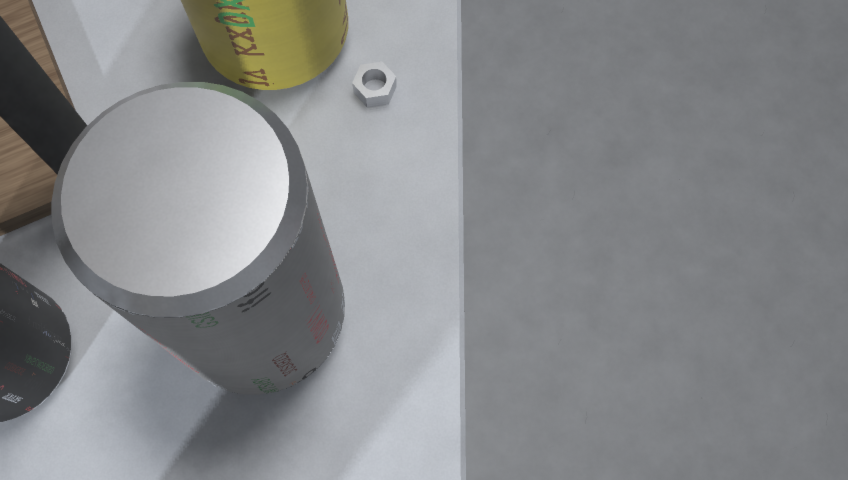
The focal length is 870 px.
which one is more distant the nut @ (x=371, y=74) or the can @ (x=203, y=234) The nut.
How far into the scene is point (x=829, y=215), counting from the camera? ~1.343 m.
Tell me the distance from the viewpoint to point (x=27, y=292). ~0.298 m.
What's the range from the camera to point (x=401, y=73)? ~0.371 m.
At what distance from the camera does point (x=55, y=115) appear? ~0.283 m.
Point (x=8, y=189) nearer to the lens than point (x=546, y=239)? Yes.
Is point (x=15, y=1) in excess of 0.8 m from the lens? No.
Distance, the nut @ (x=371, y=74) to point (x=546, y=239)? ~0.989 m.
